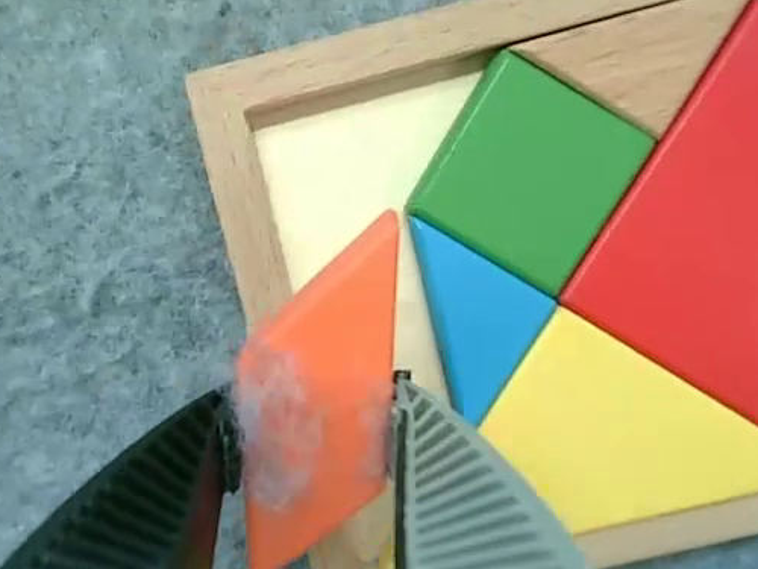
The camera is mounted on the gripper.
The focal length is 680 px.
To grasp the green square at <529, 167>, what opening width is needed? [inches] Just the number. 1.4
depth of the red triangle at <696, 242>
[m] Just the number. 0.135
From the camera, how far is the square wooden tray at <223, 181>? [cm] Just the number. 13.6
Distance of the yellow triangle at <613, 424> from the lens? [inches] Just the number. 5.5
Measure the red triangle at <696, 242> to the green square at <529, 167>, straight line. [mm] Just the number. 36
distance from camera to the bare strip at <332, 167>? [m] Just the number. 0.141
